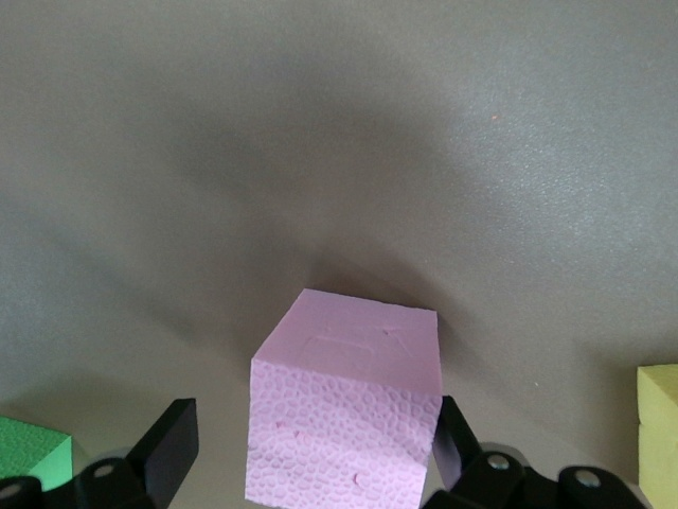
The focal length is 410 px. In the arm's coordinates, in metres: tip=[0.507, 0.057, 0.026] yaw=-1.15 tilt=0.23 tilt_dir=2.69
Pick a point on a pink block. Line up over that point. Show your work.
Pink block: at (346, 386)
Going straight down, the gripper lands at: (314, 405)
Gap right in the picture ≈ 0.018 m
Gap up in the picture ≈ 0.031 m
Picture right, in the arm's axes = (cos(yaw), sin(yaw)) = (cos(-1.15), sin(-1.15)) = (0.408, -0.913)
Picture up, in the arm's axes = (-sin(yaw), cos(yaw)) = (0.913, 0.408)
Move = gap right · picture right + gap up · picture up = 0.018 · (0.408, -0.913) + 0.031 · (0.913, 0.408) = (0.036, -0.004) m
New position = tip + move = (0.507, 0.057) + (0.036, -0.004) = (0.543, 0.053) m
Distance to move = √(0.036² + (-0.004)²) = 0.036 m
Lined up already (within 0.02 m)? 0.036 ≥ 0.02, so no
